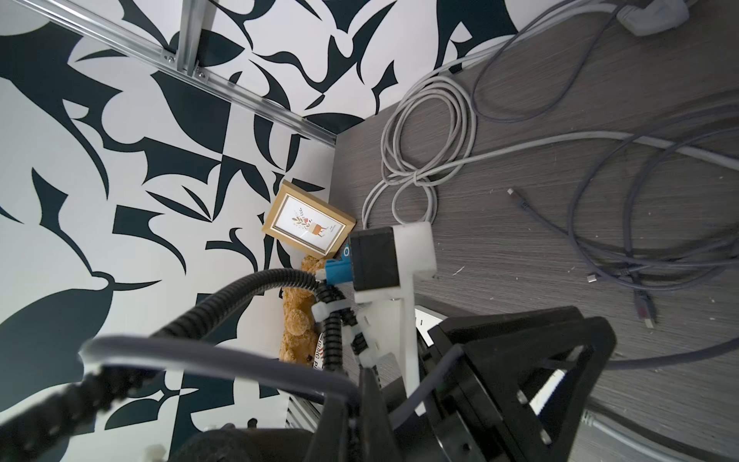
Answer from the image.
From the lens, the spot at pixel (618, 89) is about 0.290 m away.
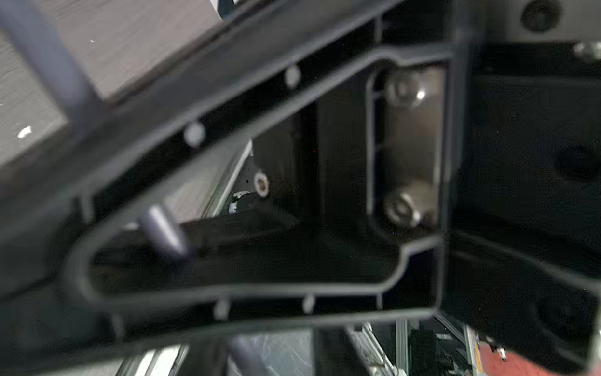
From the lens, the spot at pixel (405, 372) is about 0.075 m away.
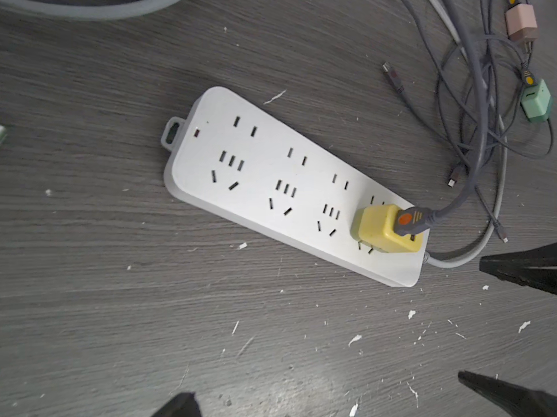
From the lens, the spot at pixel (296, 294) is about 0.278 m away.
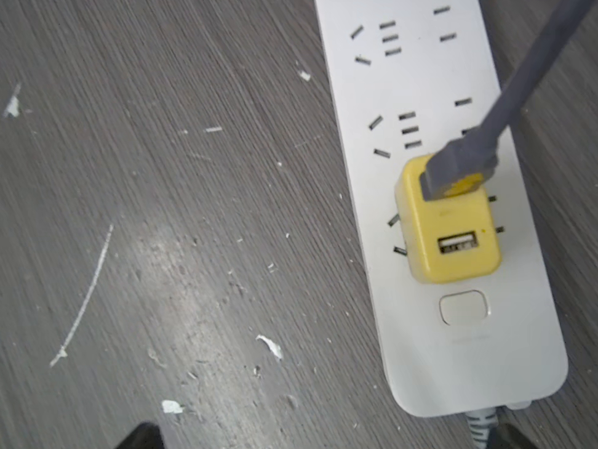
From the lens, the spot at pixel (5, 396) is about 0.244 m away.
